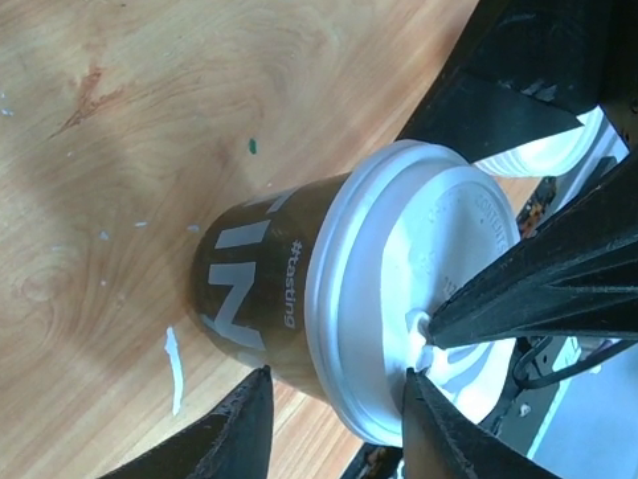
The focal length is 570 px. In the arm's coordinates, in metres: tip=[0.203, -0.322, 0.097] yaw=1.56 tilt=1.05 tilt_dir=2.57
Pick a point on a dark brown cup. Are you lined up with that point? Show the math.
Dark brown cup: at (265, 289)
Going straight down, the gripper lands at: (335, 382)
Gap right in the image ≈ -0.003 m
Gap up in the image ≈ 0.023 m
Image right, in the arm's axes = (cos(yaw), sin(yaw)) = (cos(1.56), sin(1.56)) = (0.011, 1.000)
Image up, in the arm's axes = (-sin(yaw), cos(yaw)) = (-1.000, 0.011)
Move = gap right × image right + gap up × image up = -0.003 × (0.011, 1.000) + 0.023 × (-1.000, 0.011) = (-0.023, -0.003) m
Goal = tip + move = (0.203, -0.322) + (-0.023, -0.003) = (0.180, -0.325) m
Length of the move = √((-0.023)² + (-0.003)²) = 0.023 m
Lined up (within 0.02 m)? 0.023 ≥ 0.02, so no
